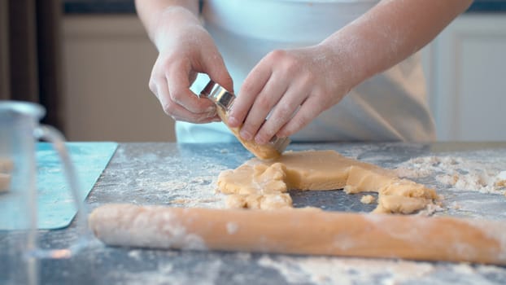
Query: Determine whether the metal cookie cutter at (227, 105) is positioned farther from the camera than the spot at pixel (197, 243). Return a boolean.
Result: True
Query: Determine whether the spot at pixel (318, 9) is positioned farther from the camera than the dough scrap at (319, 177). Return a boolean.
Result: True
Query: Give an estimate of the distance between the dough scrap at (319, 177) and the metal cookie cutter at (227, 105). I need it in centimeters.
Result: 13.5 centimeters
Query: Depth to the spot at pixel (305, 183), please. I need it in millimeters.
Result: 1080 millimeters
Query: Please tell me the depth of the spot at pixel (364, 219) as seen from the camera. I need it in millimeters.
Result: 906 millimeters
